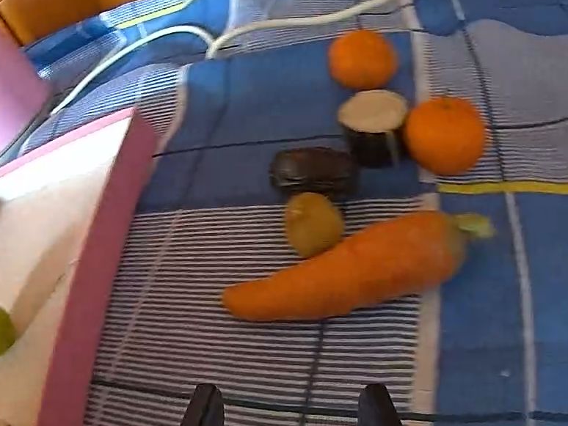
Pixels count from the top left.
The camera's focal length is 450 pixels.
If the yellowish fruit seen at (313,224) rolls and bumps the orange fruit seen at (444,128), does the orange fruit seen at (444,128) get pushed right or left as the camera sees it? -> Right
Would turning the camera to the right make the orange carrot drift toward the edge of the frame? -> No
Which is horizontally closer to the left edge of the image, the orange fruit seen at (444,128) or the yellowish fruit seen at (313,224)? -> The yellowish fruit
Which half, bottom or top, does the orange carrot occupy after the frame is given a three-quarter turn anticlockwise? -> Bottom
